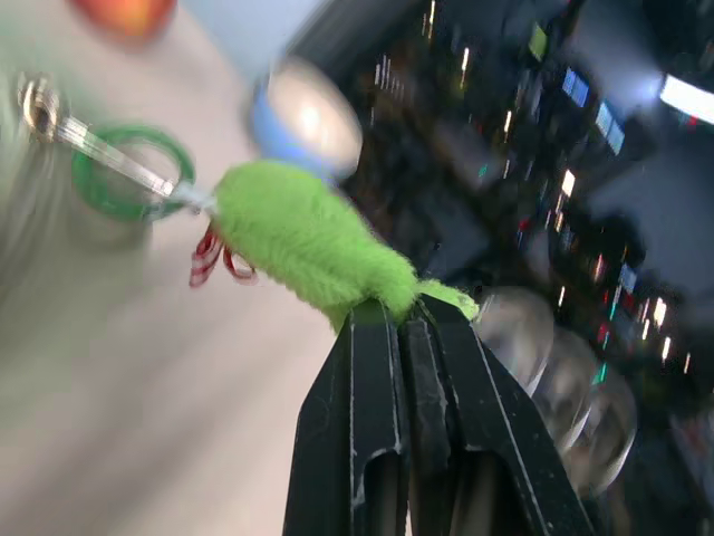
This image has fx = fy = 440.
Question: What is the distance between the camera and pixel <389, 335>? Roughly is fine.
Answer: About 75 millimetres.

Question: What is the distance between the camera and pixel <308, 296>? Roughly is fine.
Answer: About 98 millimetres.

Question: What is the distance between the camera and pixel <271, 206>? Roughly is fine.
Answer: About 107 millimetres.

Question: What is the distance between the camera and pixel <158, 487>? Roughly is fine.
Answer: About 210 millimetres.

